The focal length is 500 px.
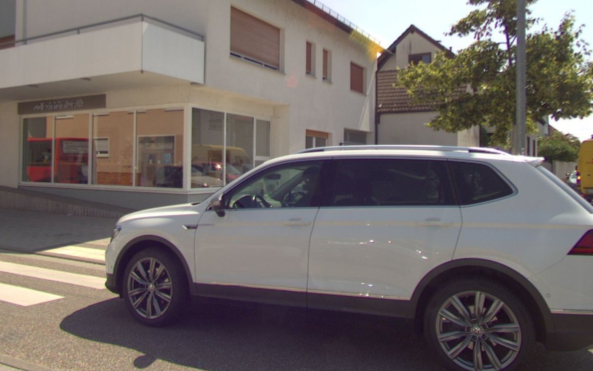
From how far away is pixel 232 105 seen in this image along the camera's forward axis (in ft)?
47.9

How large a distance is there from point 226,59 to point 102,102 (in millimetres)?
4118

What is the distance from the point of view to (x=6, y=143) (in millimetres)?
16718

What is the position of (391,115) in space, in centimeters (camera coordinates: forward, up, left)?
(2371, 320, -442)

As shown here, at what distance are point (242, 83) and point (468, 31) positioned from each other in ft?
21.9

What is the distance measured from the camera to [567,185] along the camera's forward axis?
144 inches

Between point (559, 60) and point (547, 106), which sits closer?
point (559, 60)

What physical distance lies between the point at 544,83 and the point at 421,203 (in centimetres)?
488

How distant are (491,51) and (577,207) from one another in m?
6.27

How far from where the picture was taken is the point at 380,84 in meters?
25.9

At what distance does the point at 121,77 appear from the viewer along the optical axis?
460 inches

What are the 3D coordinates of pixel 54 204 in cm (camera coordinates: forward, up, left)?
(1397, -57, 706)

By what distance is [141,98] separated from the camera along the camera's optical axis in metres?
13.6

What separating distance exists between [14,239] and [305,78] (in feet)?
35.8

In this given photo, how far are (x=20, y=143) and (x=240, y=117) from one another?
7.70 m

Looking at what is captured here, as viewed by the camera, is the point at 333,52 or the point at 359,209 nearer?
the point at 359,209

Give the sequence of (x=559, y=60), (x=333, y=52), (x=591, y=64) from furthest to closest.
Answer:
(x=333, y=52)
(x=591, y=64)
(x=559, y=60)

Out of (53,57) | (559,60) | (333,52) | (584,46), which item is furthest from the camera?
(333,52)

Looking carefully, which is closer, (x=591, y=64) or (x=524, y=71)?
(x=524, y=71)

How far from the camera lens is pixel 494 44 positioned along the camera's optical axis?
9025 mm

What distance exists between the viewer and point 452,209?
3.77 metres

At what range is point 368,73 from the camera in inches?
908

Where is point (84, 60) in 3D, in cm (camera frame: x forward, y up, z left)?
(1143, 291, 512)
